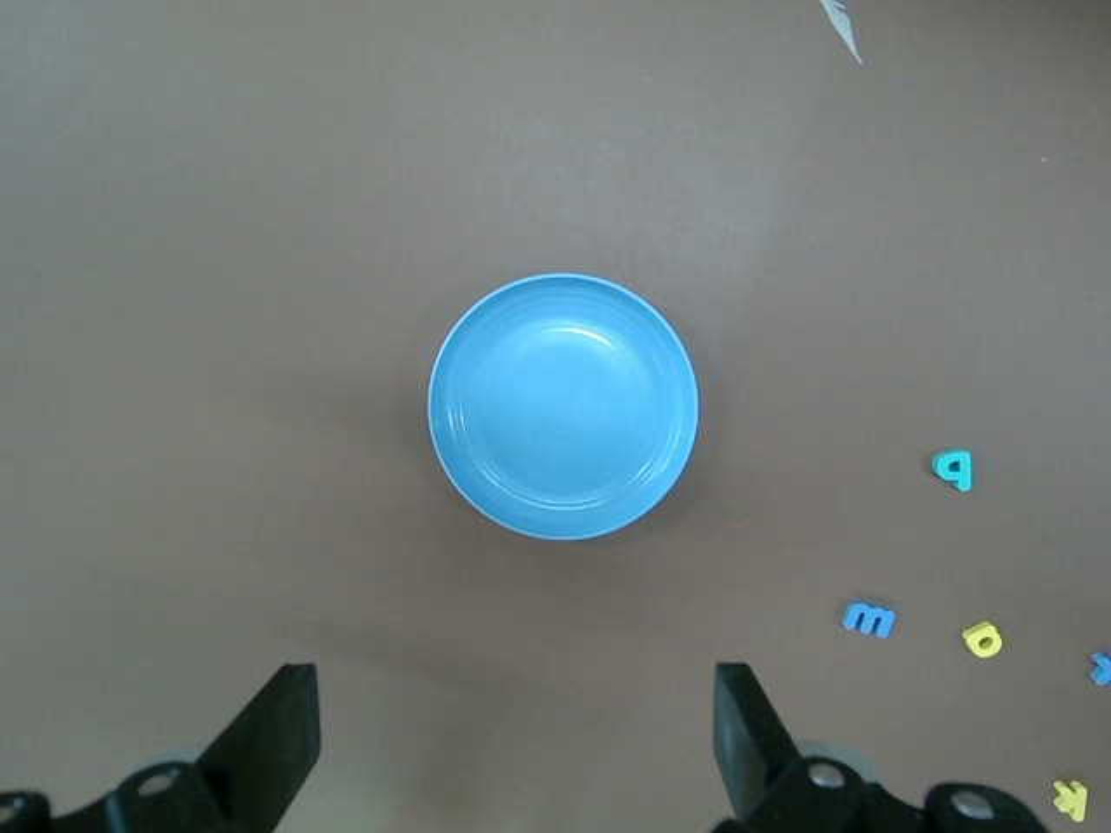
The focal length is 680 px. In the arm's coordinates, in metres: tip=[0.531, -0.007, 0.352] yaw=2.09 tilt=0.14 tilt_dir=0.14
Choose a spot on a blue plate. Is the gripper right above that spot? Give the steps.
Blue plate: pixel (565, 391)
Going straight down, the gripper lands at: (571, 405)
Offset right in the picture ≈ -0.004 m
Offset up in the picture ≈ 0.011 m
Picture right, in the arm's axes = (cos(yaw), sin(yaw)) = (cos(2.09), sin(2.09)) = (-0.496, 0.868)
Picture up, in the arm's axes = (-sin(yaw), cos(yaw)) = (-0.868, -0.496)
Move = offset right × picture right + offset up × picture up = -0.004 × (-0.496, 0.868) + 0.011 × (-0.868, -0.496) = (-0.008, -0.009) m
New position = tip + move = (0.531, -0.007) + (-0.008, -0.009) = (0.523, -0.016) m
Distance to move = √((-0.008)² + (-0.009)²) = 0.012 m
Lined up (within 0.02 m)? 0.012 < 0.02, so yes
